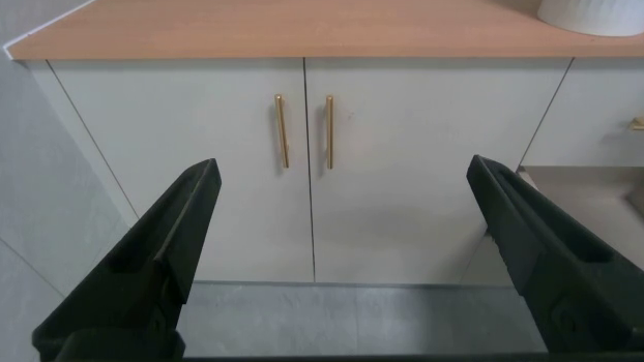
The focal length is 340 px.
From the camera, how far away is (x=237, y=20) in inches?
22.92

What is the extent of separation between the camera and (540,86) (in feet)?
1.776

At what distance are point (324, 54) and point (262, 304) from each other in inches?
33.31

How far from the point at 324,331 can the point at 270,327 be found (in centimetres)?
16.5

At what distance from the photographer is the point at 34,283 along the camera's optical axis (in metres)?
0.537

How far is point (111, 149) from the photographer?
2.080 ft

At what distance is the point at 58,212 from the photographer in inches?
23.16

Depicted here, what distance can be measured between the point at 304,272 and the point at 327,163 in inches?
17.52

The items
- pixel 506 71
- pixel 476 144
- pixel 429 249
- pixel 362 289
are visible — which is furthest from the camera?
pixel 362 289

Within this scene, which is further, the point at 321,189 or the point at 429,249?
the point at 429,249

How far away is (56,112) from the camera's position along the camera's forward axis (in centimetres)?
57.6

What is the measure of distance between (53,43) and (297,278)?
0.773 meters

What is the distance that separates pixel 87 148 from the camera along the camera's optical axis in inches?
24.86

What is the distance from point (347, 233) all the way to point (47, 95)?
0.652 metres

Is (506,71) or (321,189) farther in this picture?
(321,189)

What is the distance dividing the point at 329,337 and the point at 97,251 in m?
0.661

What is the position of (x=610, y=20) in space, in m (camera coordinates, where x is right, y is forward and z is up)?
(0.432, 0.494, 0.241)

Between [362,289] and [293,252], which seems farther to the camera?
[362,289]

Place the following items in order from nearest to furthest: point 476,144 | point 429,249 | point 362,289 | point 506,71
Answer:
point 506,71
point 476,144
point 429,249
point 362,289

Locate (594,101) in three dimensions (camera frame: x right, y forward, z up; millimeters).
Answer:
(466, 563, 135)

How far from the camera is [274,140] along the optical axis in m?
0.622

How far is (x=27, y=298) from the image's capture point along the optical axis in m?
0.524

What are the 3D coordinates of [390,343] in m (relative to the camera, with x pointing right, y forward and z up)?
(0.202, 0.975, -0.481)
